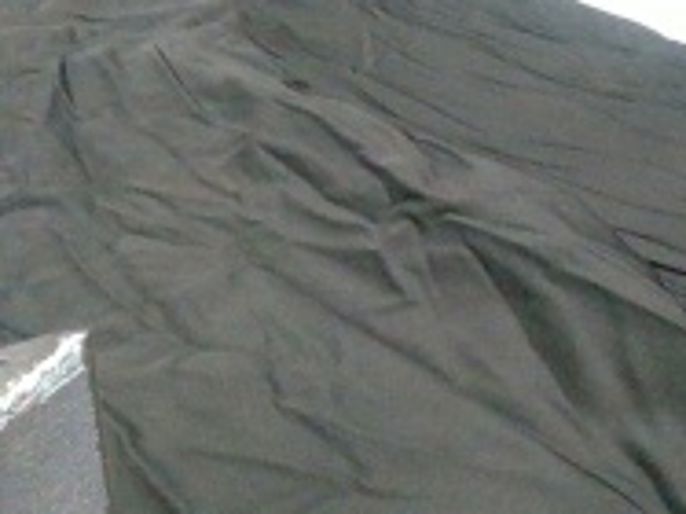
distance camera to the wrinkled trousers at (412,288): 0.224 m.
line length the spot at pixel (464,134) to the wrinkled trousers at (412,288): 0.088 m.
the spot at pixel (137,383) distance from viewpoint: 0.194 m.
farther one between the spot at pixel (247,332) and the spot at pixel (629,192): The spot at pixel (629,192).
the spot at pixel (34,185) distance to camera: 0.249 m.
range the spot at pixel (137,383) to the spot at pixel (629,192): 0.172 m.
camera depth of the spot at pixel (629,262): 0.234 m.
the spot at pixel (464,134) camera distance: 0.289 m.
